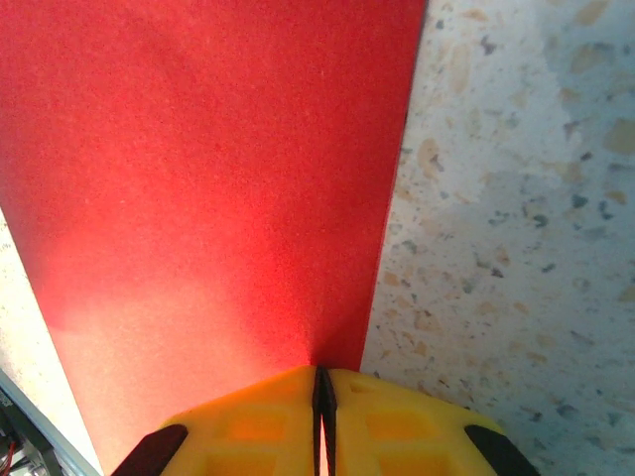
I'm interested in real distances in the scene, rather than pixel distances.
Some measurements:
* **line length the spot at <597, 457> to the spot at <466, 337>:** 26 millimeters
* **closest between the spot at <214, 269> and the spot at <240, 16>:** The spot at <240, 16>
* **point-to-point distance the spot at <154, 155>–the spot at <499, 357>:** 81 millimeters
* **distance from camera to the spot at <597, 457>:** 61 millimeters
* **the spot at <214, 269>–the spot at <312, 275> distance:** 27 millimeters
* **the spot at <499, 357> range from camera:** 65 millimeters
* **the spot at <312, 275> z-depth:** 78 millimeters
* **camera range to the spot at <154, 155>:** 87 millimeters
